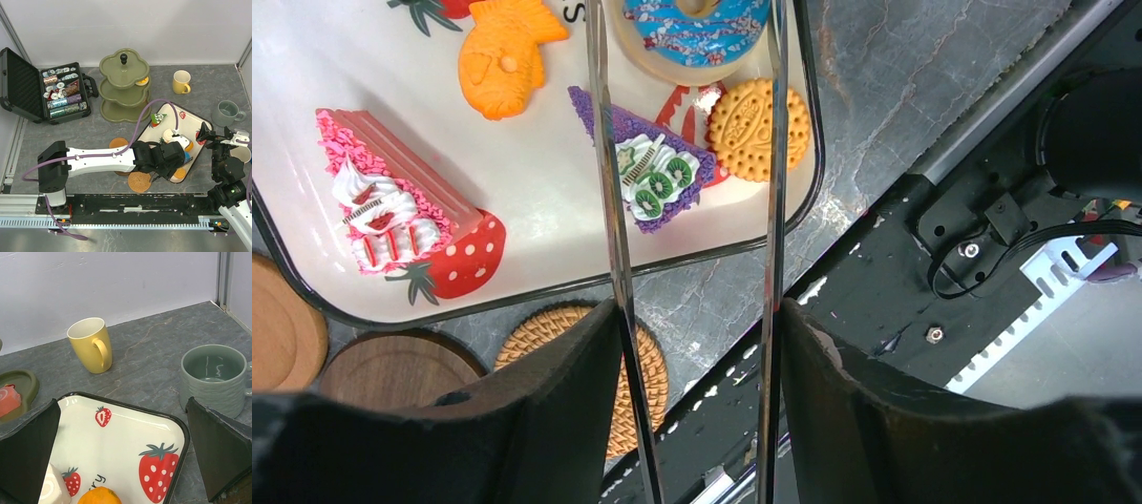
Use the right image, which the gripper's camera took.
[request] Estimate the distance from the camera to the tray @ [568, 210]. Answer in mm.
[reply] 231
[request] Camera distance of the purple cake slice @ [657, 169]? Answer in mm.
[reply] 194
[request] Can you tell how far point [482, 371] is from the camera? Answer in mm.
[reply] 249
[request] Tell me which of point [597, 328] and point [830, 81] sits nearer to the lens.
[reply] point [597, 328]
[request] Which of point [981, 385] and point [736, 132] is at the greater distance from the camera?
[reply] point [981, 385]
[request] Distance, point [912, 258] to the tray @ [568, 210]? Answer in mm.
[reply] 194
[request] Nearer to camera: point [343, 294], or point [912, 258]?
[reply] point [343, 294]
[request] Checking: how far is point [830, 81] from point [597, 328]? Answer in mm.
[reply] 182
